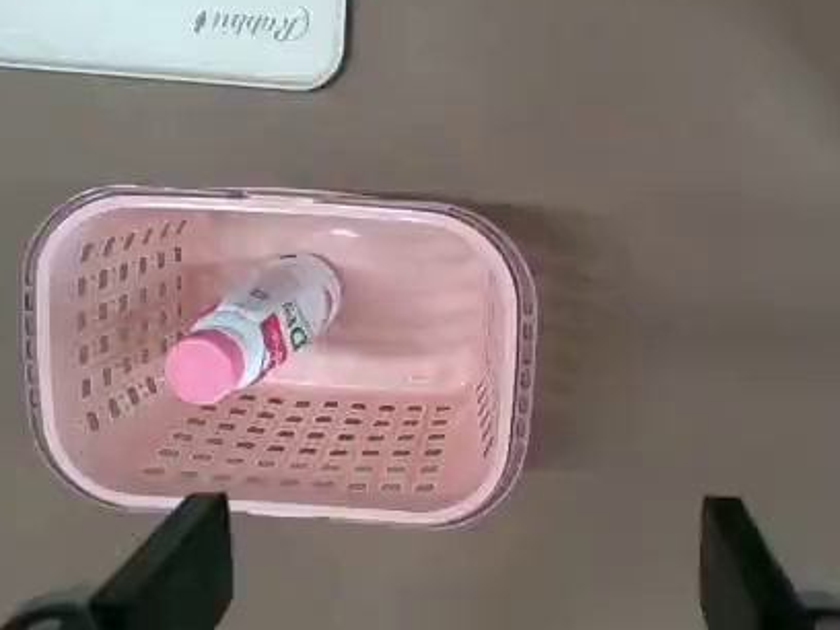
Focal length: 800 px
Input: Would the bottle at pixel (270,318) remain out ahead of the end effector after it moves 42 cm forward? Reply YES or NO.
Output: NO
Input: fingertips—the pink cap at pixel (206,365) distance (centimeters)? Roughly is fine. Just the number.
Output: 32
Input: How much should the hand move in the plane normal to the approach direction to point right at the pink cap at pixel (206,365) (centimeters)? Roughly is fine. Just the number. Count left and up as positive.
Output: [+16, -5]
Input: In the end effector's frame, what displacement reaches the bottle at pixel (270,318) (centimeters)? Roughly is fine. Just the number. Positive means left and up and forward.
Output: [+15, -3, +32]
